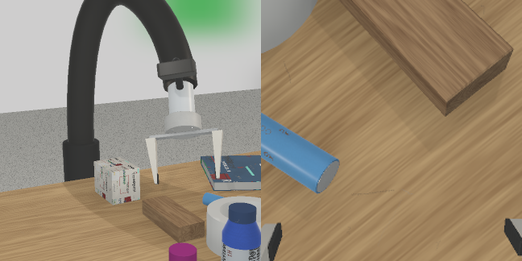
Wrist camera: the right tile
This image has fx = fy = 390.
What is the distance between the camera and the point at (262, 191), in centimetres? 21.4 cm
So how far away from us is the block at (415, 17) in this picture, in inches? 8.2 in
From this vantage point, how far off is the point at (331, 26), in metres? 0.240 m
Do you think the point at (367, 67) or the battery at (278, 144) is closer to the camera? The battery at (278, 144)
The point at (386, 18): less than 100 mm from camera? No
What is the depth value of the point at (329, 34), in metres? 0.238 m
